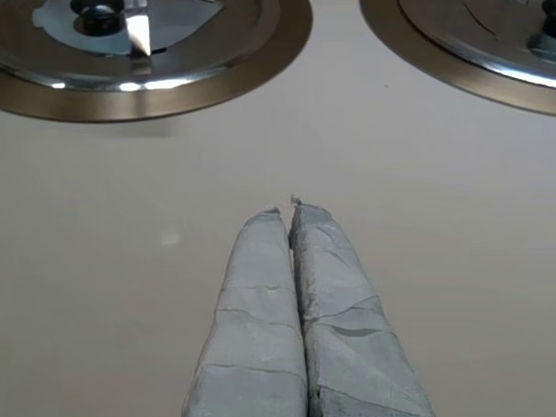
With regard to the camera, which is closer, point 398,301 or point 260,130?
point 398,301

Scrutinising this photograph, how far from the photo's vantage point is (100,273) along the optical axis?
30.3 cm

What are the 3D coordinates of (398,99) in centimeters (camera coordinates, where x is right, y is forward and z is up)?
(8.2, 43.0, 7.5)

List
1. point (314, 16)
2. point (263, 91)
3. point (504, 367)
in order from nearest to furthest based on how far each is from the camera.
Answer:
point (504, 367), point (263, 91), point (314, 16)

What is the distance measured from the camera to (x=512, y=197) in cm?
36.4

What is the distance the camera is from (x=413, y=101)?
429 mm

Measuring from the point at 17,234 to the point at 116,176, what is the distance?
68 mm

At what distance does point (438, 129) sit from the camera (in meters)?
0.408

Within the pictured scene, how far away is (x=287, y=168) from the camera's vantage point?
0.372m

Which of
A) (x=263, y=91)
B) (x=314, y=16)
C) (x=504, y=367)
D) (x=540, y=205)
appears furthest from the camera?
(x=314, y=16)

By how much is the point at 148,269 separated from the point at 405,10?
1.081ft

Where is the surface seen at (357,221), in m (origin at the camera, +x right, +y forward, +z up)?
(0.044, 0.342, -0.008)

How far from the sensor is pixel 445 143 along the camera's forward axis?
0.397m

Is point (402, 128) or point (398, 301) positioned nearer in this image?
point (398, 301)

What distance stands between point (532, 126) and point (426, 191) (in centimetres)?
10.7

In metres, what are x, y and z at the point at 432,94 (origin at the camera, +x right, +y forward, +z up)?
(0.107, 0.438, 0.080)

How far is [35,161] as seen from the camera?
1.185 ft

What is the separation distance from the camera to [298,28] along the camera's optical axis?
0.490m

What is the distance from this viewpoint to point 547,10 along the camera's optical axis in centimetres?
49.3

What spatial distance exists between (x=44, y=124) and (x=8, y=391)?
19.4 cm

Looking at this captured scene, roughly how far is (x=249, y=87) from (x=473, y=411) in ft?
0.861

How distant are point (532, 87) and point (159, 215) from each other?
0.936ft

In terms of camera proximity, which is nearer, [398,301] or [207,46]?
[398,301]
